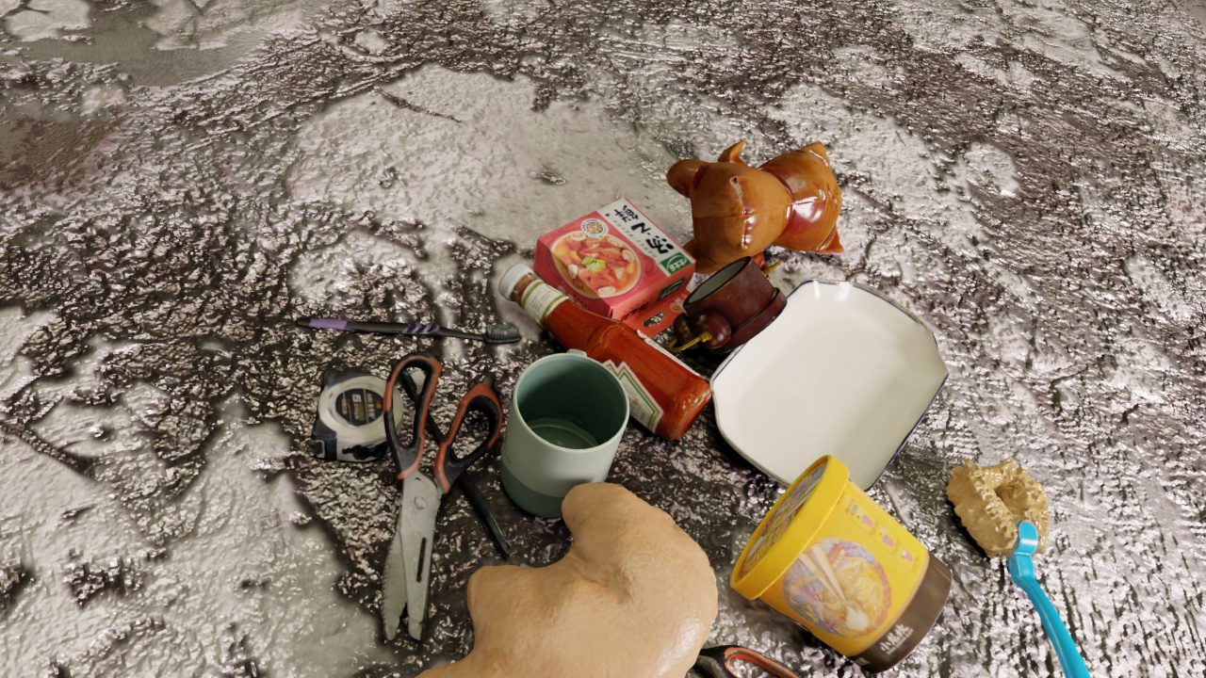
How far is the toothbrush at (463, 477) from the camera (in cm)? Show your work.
Edge pixels: (404, 371), (506, 559)
Real size parallel to the image plane ≈ 16.4 cm
Size in pixels = sqrt((506 - 404)^2 + (559 - 371)^2) = 214 px
Focal length ≈ 860 px
Distance = focal length * real size / size in pixels = 860 * 16.4 / 214 = 65.9 cm
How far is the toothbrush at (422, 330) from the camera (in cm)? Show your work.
Edge pixels: (296, 324), (519, 331)
Real size parallel to the image plane ≈ 18.9 cm
Size in pixels = sqrt((519 - 296)^2 + (331 - 324)^2) = 223 px
Distance = focal length * real size / size in pixels = 860 * 18.9 / 223 = 72.9 cm
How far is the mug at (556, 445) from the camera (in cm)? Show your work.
Edge pixels: (557, 353), (557, 517)
Real size parallel to the image plane ≈ 12.2 cm
Size in pixels = 517 - 353 = 164 px
Distance = focal length * real size / size in pixels = 860 * 12.2 / 164 = 64.0 cm
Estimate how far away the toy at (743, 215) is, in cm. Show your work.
Edge pixels: (668, 184), (838, 184)
Real size parallel to the image plane ≈ 17.0 cm
Size in pixels = 838 - 668 = 170 px
Distance = focal length * real size / size in pixels = 860 * 17.0 / 170 = 86.0 cm
